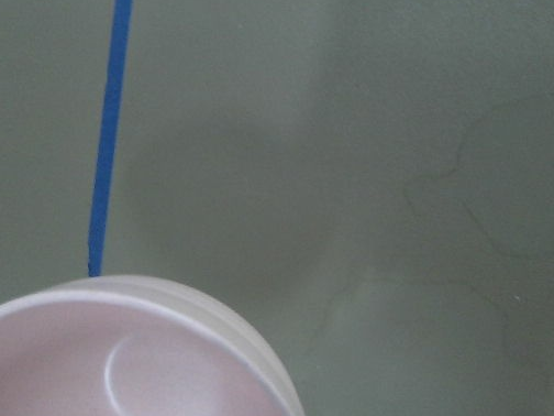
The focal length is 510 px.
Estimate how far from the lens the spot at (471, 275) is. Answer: Approx. 23.0 centimeters
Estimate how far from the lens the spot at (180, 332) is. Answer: Approx. 19.2 centimeters
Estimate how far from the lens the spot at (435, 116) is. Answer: Approx. 22.5 centimeters
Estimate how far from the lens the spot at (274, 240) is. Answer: Approx. 24.9 centimeters
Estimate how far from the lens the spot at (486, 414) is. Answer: Approx. 23.6 centimeters
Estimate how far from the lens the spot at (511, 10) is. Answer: Approx. 21.2 centimeters
